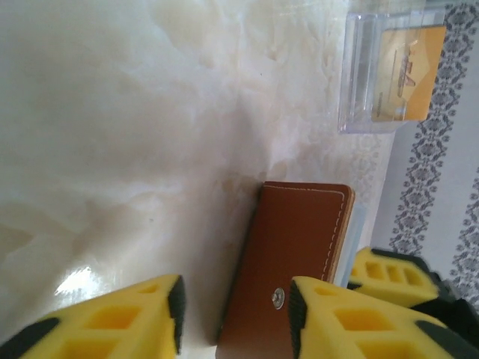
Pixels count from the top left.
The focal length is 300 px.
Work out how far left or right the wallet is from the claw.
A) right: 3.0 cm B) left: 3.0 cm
A
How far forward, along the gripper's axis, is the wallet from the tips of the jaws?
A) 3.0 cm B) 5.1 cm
B
